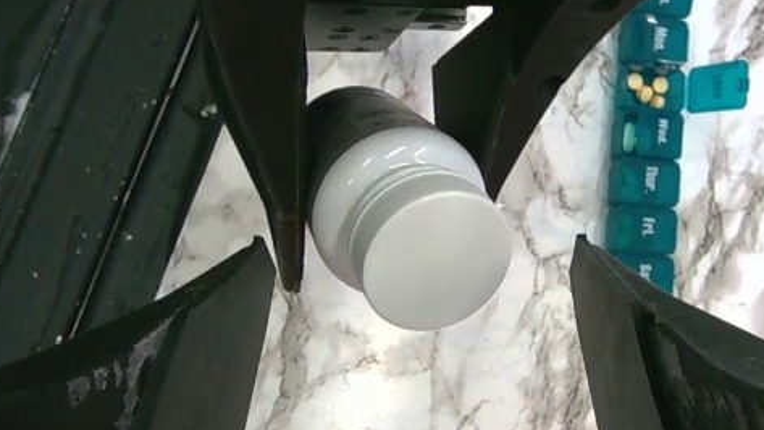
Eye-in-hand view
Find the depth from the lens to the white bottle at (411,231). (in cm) Around 14.8 cm
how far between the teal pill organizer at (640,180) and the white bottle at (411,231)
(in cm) Around 26.1 cm
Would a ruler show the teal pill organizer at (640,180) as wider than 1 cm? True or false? True
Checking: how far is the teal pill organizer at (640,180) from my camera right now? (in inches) Around 14.8 in
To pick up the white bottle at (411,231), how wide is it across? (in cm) Around 4.9 cm
